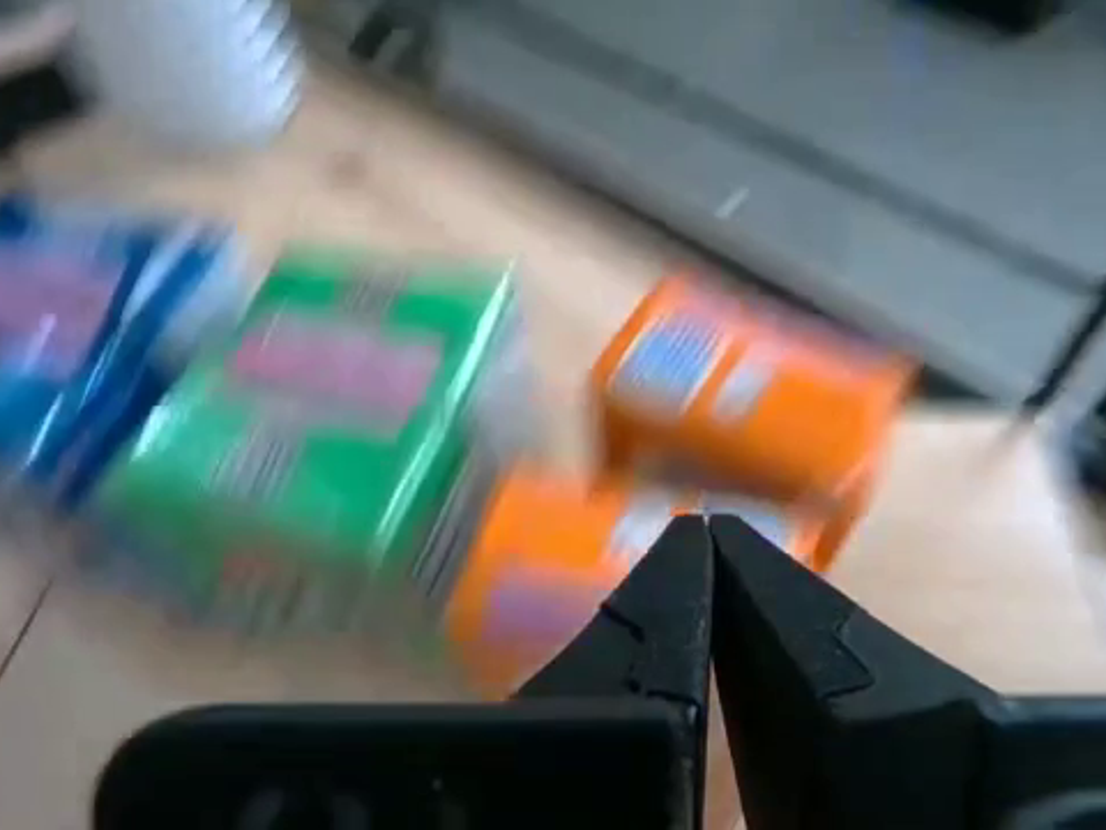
Which horizontal direction does the green cereal box at <298, 480> take toward the orange box at <745, 395> in this image, right or left?
=> right
Is the green cereal box at <298, 480> more than 5 in in width? Write 1 for yes and 0 for no.
=> 0
